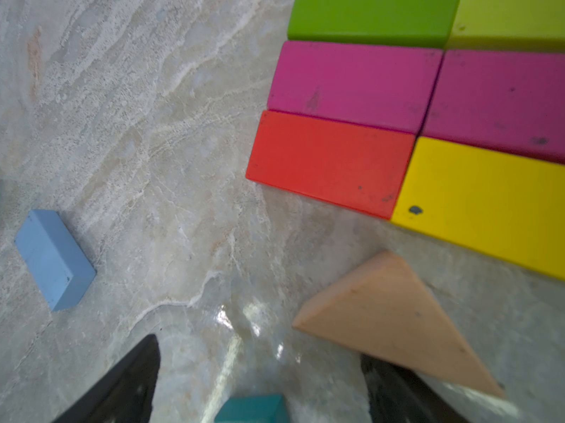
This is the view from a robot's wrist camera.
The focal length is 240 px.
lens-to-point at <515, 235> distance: 8.0 cm
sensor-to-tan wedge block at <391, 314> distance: 7.4 cm
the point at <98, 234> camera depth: 14.7 cm
